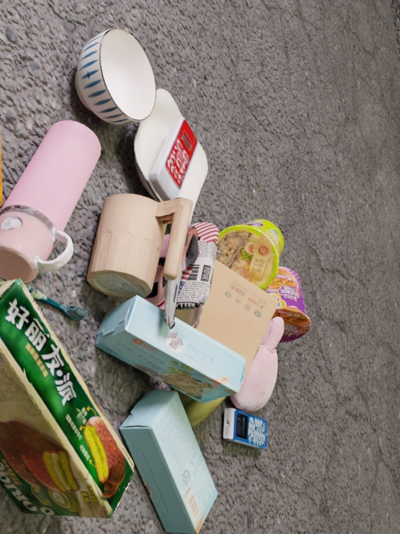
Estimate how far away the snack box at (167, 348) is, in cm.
82.5
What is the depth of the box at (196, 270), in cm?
94.1
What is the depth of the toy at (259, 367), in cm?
108.1
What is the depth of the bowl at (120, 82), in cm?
85.4
